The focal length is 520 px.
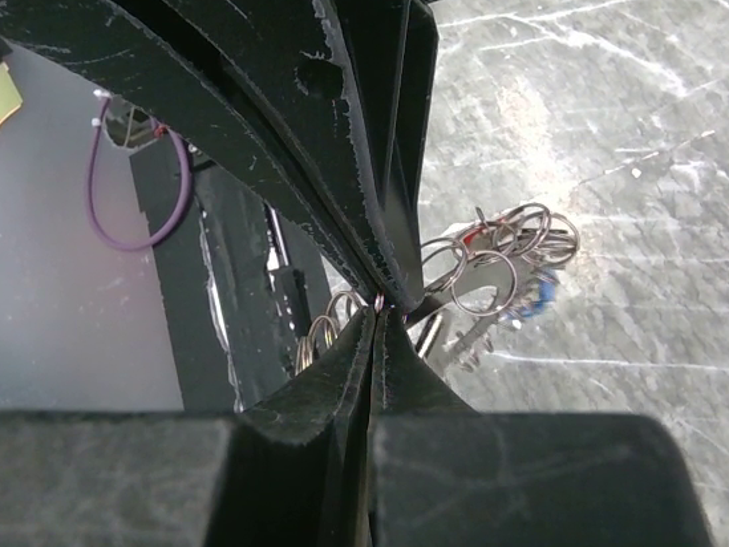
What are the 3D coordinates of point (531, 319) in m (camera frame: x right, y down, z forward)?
(0.123, 0.034, 0.380)

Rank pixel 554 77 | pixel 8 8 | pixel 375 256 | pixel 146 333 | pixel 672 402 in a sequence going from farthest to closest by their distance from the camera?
1. pixel 146 333
2. pixel 554 77
3. pixel 672 402
4. pixel 375 256
5. pixel 8 8

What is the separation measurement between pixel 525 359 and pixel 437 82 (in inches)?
9.45

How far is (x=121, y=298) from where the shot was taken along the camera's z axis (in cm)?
50.4

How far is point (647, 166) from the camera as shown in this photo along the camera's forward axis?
0.370 meters

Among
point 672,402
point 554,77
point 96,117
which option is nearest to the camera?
point 672,402

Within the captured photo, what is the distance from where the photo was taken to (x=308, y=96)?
9.1cm

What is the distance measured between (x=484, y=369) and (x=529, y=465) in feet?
1.204

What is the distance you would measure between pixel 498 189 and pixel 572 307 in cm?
10.7

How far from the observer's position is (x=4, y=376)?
53.6 centimetres

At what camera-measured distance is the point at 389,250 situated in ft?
0.419

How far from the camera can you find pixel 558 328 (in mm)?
372

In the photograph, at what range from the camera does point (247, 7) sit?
0.239 feet

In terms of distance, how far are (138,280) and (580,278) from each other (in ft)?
1.283

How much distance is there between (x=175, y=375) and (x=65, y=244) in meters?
0.194

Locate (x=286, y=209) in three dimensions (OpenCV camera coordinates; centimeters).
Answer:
(-1.7, -1.5, 11.8)

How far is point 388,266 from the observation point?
0.131m

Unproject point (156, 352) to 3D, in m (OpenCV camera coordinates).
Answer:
(-0.186, 0.070, 0.480)

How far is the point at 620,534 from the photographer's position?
1.14 inches

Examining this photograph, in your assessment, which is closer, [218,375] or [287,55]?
[287,55]

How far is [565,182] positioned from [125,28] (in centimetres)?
36.6

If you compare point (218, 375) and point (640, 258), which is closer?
point (640, 258)

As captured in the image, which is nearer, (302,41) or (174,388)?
(302,41)
